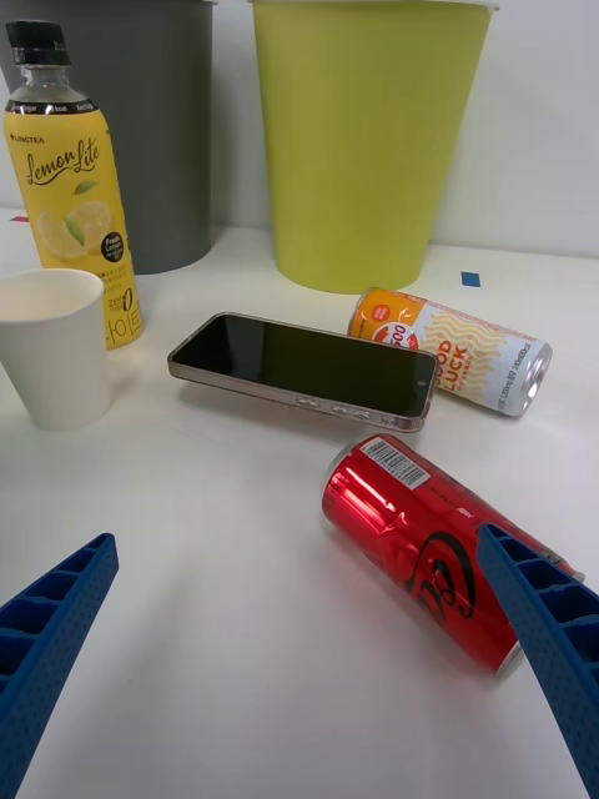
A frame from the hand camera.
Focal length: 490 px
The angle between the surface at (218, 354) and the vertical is 89°.
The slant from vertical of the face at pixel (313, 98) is 9°.
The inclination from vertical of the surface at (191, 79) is 7°.
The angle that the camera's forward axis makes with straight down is 53°.
